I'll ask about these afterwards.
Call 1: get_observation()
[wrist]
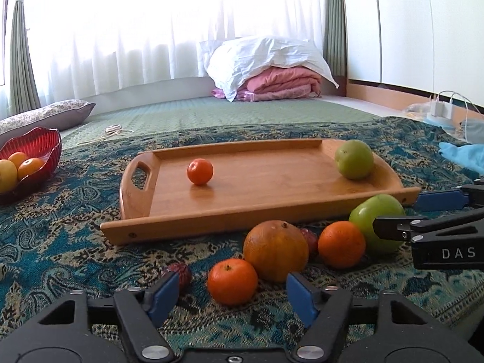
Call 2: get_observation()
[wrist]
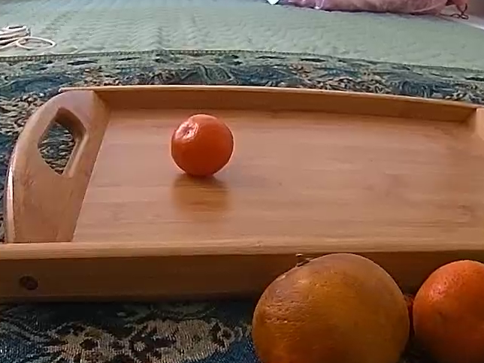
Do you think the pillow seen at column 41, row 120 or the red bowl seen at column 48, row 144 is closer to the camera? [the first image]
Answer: The red bowl.
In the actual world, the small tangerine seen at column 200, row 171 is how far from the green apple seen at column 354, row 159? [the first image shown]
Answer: 207 millimeters.
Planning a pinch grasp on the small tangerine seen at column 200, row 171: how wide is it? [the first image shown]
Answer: 36 millimeters.
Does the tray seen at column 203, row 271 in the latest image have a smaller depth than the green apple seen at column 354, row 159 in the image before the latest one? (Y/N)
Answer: Y.
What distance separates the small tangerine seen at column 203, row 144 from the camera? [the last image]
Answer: 299 millimeters.
